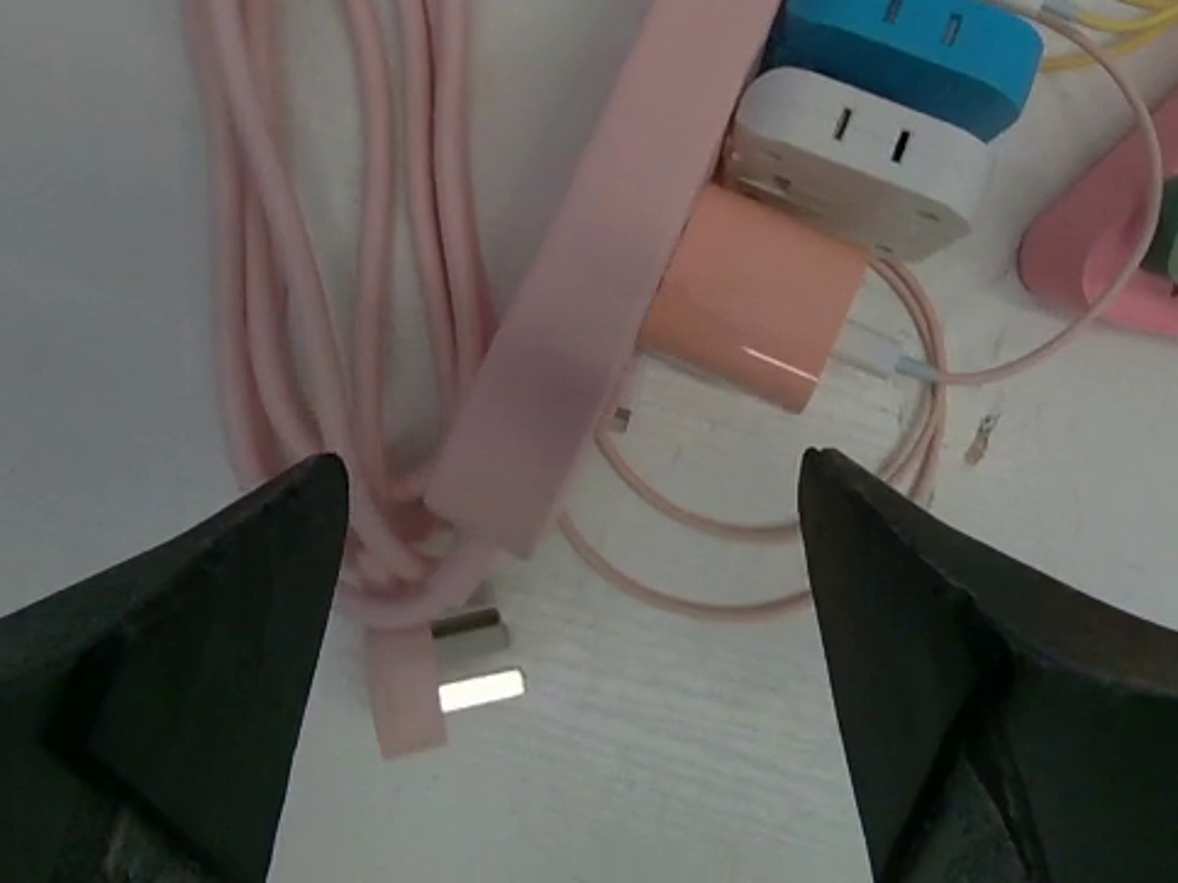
Which way does the white plug have to go in the picture to reach the pink power strip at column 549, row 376? Up or down?

down

Moving the pink power strip toward the white plug: is that a move to the left or to the right in this view?

right

